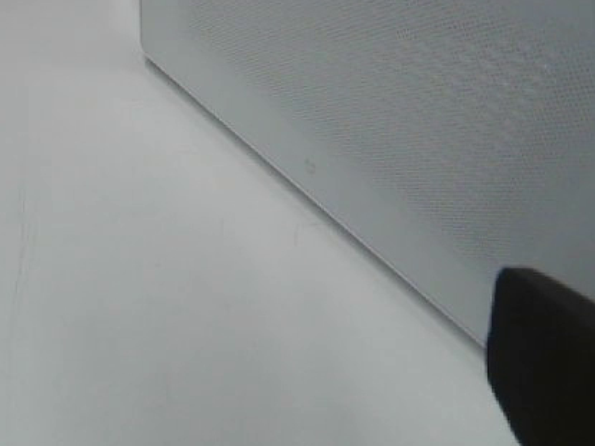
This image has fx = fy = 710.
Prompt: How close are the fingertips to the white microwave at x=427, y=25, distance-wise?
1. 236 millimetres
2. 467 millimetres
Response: 1. 236 millimetres

